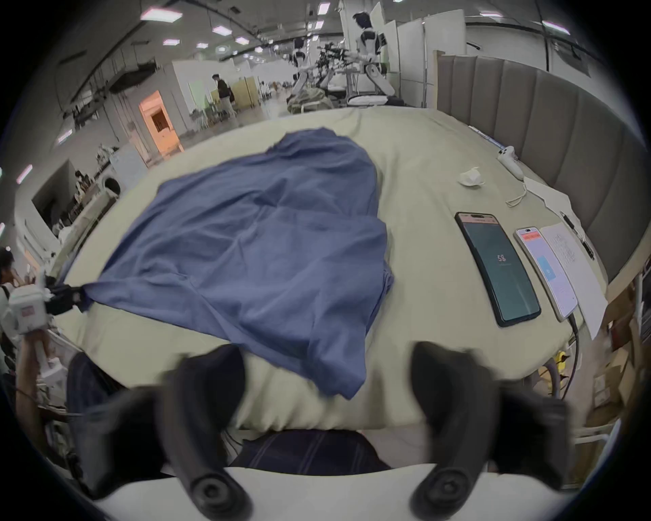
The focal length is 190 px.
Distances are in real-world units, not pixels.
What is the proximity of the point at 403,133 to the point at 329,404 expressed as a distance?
61.4cm

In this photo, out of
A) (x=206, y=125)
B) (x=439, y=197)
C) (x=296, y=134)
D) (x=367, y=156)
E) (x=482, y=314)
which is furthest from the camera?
(x=206, y=125)

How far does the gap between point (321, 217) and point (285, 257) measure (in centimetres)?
6.9

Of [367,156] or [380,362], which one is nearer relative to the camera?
[380,362]

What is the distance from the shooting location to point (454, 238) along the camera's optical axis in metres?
0.206

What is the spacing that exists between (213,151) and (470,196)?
807mm

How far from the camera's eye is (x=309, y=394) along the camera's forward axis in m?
0.132

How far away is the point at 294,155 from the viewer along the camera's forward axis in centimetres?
33.8

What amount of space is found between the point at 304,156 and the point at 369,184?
0.152 metres

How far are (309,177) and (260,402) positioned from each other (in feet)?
0.963

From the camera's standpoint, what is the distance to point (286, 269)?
190mm

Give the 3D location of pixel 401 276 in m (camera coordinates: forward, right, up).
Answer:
(0.184, 0.077, -0.016)

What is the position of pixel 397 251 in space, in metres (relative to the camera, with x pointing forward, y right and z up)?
(0.204, 0.080, 0.010)

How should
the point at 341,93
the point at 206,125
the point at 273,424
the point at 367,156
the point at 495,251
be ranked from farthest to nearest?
the point at 206,125 > the point at 341,93 > the point at 367,156 > the point at 495,251 > the point at 273,424

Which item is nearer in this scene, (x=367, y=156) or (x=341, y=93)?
(x=367, y=156)

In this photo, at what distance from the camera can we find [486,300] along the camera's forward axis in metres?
0.153

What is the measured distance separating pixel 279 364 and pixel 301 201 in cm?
19.9

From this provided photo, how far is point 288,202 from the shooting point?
25.4cm

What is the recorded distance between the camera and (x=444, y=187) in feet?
0.892

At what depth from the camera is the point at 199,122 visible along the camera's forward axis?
150.99 inches

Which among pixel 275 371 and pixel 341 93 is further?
pixel 341 93

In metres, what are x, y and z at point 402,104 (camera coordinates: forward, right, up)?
(1.716, 0.941, 1.906)

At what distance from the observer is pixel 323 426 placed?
0.115m
